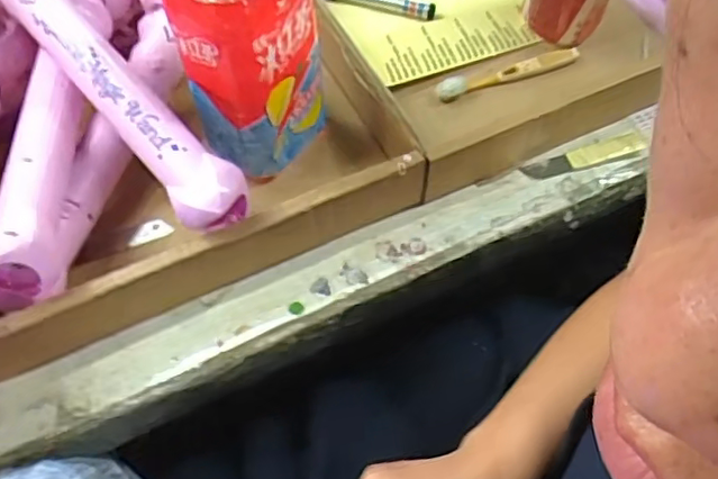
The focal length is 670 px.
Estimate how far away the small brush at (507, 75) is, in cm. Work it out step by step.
Opposite edges: (435, 94), (578, 50)
Real size across the view ≈ 13.2 cm
Size in the image = sqrt((578 - 435)^2 + (94 - 50)^2) = 150 px
Distance = focal length * real size / size in the image = 670 * 13.2 / 150 = 59.0 cm
